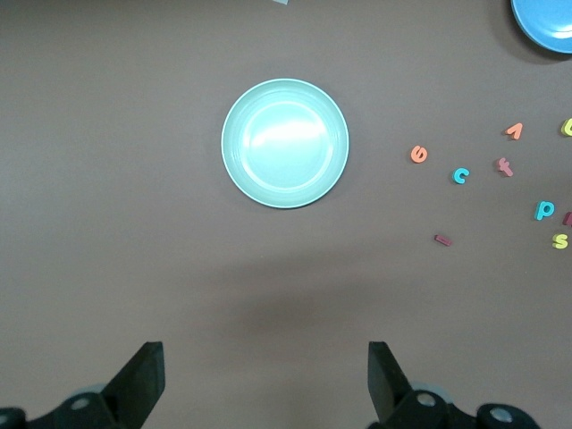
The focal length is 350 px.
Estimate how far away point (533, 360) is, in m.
0.60
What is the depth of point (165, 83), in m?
0.55
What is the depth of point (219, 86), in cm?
55.0
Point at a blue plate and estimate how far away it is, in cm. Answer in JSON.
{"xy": [284, 130], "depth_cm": 55.0}
